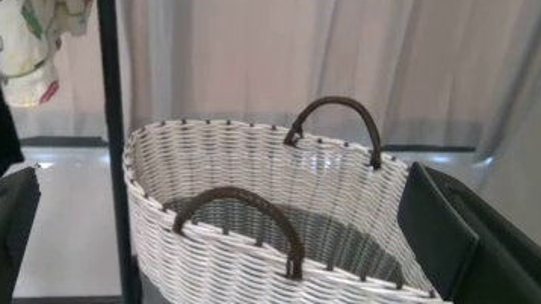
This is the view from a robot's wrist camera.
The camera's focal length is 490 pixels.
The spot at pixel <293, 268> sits 0.503 metres from the camera.
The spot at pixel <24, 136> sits 1.516 metres from the camera.
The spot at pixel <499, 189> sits 1.396 metres from the camera.
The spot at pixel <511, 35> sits 1.634 metres from the camera.
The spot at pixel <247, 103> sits 1.607 metres from the camera.
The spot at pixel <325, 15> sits 1.494 metres from the camera.
